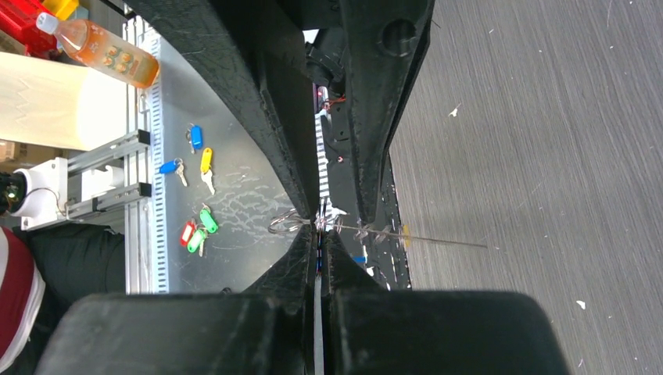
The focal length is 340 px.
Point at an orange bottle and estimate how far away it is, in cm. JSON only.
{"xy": [93, 46], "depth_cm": 60.8}
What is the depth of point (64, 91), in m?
1.449
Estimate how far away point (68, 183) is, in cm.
80.7
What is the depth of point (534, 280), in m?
0.407
